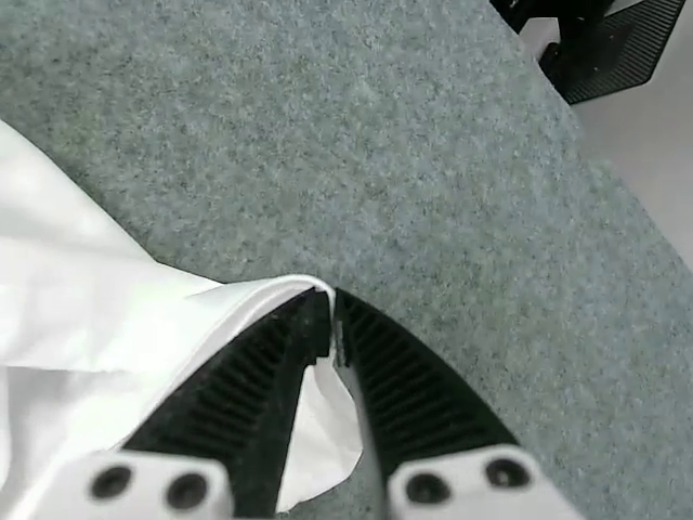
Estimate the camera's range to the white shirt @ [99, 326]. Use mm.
Around 199mm.
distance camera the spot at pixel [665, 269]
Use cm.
Around 39.5cm.
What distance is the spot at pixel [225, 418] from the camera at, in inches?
Around 3.6in.
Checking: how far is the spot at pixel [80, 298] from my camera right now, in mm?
Around 197mm.
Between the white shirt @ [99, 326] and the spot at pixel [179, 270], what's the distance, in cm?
Around 4.2cm.
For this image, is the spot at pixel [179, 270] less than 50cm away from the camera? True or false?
True.
